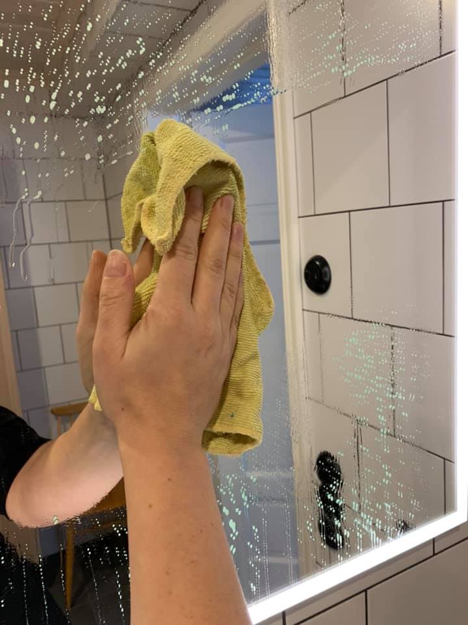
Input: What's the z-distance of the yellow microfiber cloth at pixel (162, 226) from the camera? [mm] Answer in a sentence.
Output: The yellow microfiber cloth at pixel (162, 226) is at a depth of 459 millimeters.
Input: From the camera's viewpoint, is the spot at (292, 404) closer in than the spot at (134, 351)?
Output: no
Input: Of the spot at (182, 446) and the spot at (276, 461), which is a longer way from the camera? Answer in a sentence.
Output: Checking the spot at (182, 446) against the spot at (276, 461), the farther from the camera turns out to be the spot at (276, 461).
